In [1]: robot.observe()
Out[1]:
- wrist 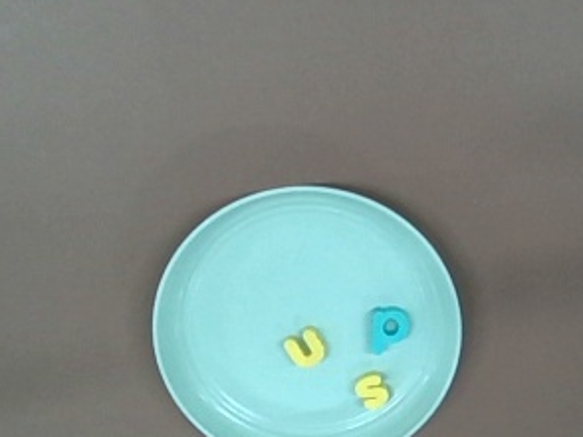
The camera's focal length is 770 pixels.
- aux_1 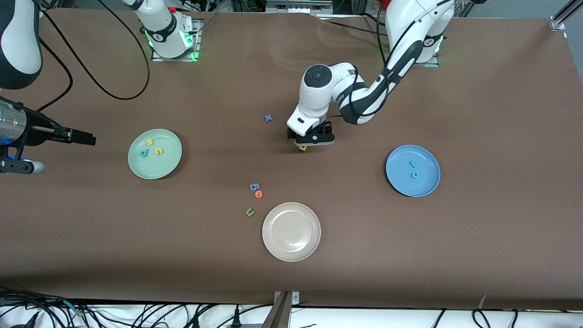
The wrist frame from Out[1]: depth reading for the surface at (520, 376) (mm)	510
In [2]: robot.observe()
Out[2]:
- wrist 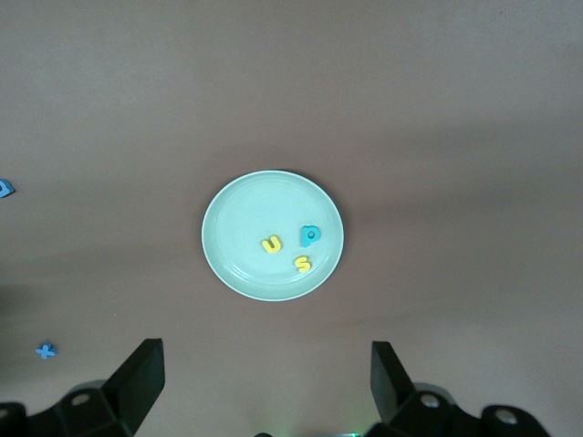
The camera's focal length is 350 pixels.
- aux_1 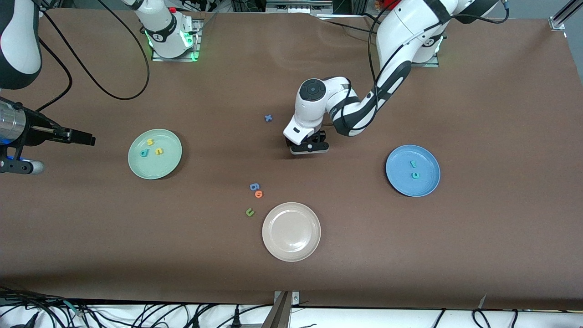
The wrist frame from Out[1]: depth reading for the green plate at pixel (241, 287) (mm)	504
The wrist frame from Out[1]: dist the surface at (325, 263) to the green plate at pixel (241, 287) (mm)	58
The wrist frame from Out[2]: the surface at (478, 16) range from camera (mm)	418
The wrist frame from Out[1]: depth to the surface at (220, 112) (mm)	480
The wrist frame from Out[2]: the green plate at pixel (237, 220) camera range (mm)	504
